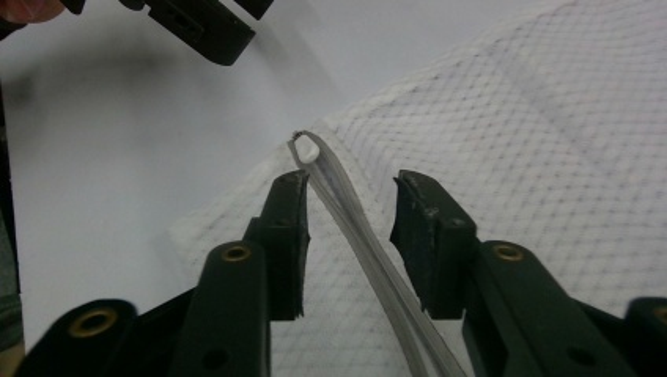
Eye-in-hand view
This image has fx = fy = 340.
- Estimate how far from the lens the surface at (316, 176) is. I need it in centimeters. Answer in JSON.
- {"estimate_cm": 17.2}
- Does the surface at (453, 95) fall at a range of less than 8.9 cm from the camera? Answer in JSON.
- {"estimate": false}
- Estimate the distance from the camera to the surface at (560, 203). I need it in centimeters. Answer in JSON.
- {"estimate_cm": 14.6}
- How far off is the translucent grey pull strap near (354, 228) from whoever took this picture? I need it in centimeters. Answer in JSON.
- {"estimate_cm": 15.6}
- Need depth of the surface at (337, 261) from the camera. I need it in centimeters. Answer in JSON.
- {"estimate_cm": 15.1}
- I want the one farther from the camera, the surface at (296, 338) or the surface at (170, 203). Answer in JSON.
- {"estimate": "surface at (170, 203)"}
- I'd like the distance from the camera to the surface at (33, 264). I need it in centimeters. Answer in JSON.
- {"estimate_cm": 18.3}
